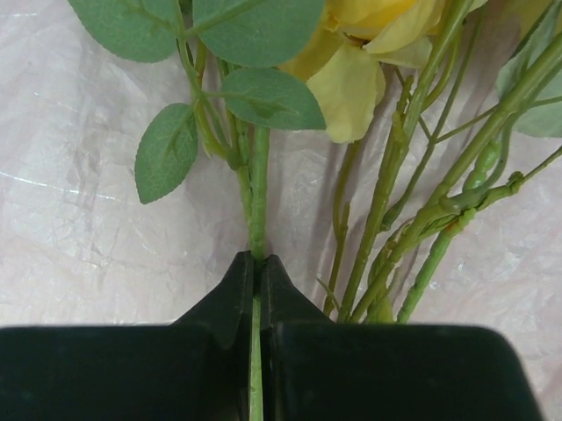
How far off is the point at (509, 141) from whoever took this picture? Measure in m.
~0.136 meters.

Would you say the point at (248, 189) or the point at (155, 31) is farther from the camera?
The point at (248, 189).

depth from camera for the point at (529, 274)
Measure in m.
~0.155 meters.

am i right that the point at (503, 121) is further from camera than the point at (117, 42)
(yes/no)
Yes.

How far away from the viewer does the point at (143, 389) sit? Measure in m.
~0.030 meters.

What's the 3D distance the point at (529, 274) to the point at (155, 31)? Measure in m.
~0.161 meters.

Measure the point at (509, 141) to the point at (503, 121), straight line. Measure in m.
~0.022 meters.

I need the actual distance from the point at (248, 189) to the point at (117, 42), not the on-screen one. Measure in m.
~0.058 meters.

